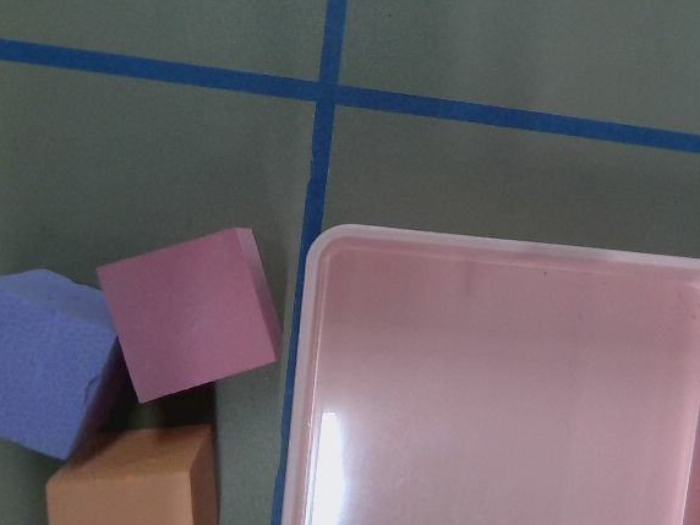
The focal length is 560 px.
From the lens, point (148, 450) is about 26.8 cm away.
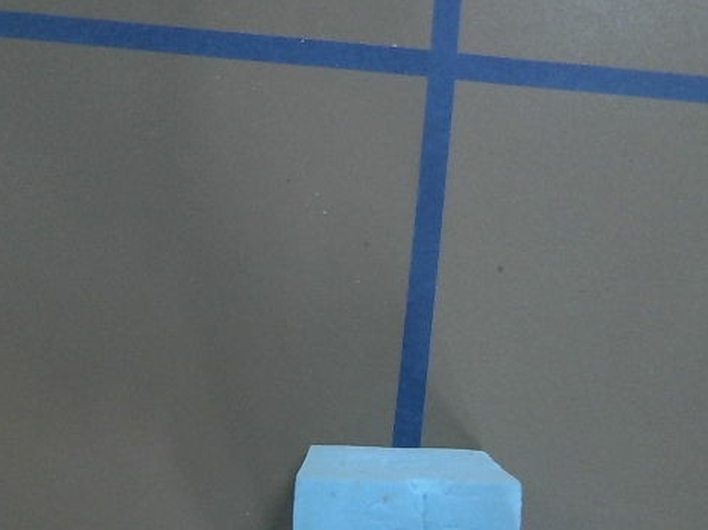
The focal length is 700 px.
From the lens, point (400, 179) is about 25.7 cm away.
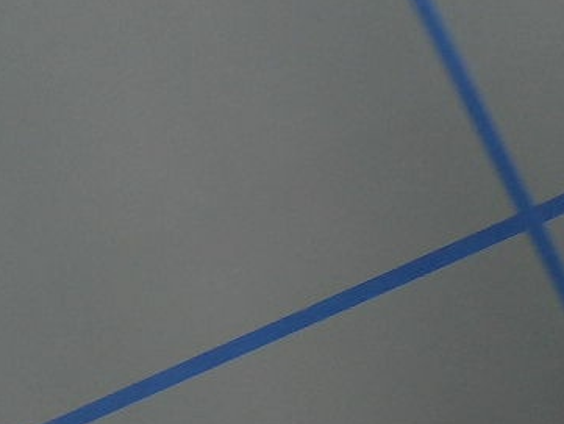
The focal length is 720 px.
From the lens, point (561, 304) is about 40.0 cm away.
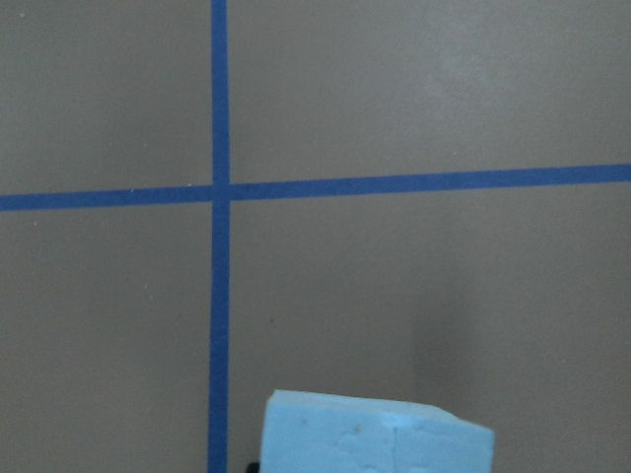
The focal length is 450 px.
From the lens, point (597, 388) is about 22.0 cm away.
